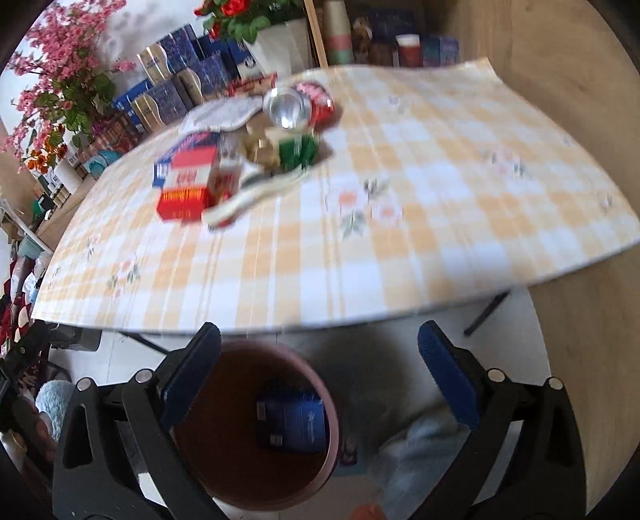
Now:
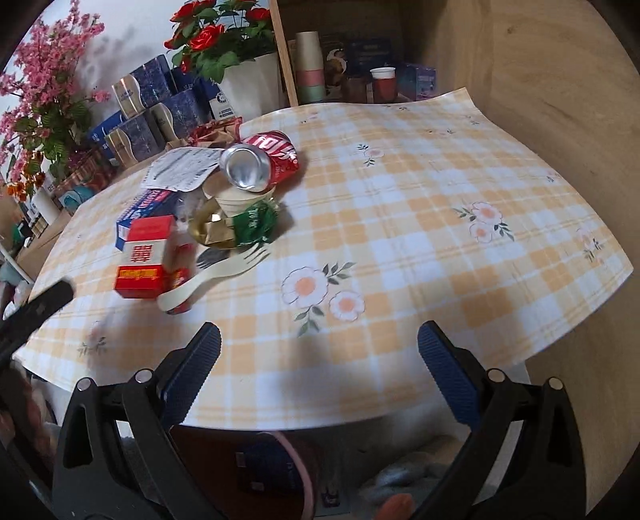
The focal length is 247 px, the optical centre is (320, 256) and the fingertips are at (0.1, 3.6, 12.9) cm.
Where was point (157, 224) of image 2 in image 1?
[202, 153]
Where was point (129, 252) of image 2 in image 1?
[173, 179]
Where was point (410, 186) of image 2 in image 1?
[437, 130]
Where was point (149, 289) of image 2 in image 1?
[193, 207]
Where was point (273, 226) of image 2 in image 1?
[314, 155]
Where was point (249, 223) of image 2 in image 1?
[293, 149]
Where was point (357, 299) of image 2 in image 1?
[396, 209]
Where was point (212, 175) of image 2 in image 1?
[254, 116]
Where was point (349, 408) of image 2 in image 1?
[393, 297]
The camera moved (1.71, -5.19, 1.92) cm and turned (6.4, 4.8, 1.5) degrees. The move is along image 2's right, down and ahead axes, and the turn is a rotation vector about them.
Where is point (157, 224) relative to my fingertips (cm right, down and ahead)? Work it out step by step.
Same point in image 1: (202, 153)
Lens distortion: too large to triangulate
Depth by eye ≈ 22.2 cm
Right of the camera ≈ -17.5 cm
Down from the camera ≈ -3.4 cm
Offset = (right, down, depth) - fingertips = (-17.5, -3.4, 22.2) - (0.1, 3.6, 12.9) = (-17.6, -7.0, 9.3) cm
Would the fingertips close on that exact spot? no
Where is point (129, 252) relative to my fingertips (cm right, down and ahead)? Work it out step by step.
Same point in image 1: (173, 179)
Lens distortion: too large to triangulate
Depth by eye ≈ 19.9 cm
Right of the camera ≈ -19.8 cm
Down from the camera ≈ -0.4 cm
Offset = (right, down, depth) - fingertips = (-19.8, -0.4, 19.9) - (0.1, 3.6, 12.9) = (-19.9, -4.0, 7.0) cm
Would the fingertips close on that exact spot? no
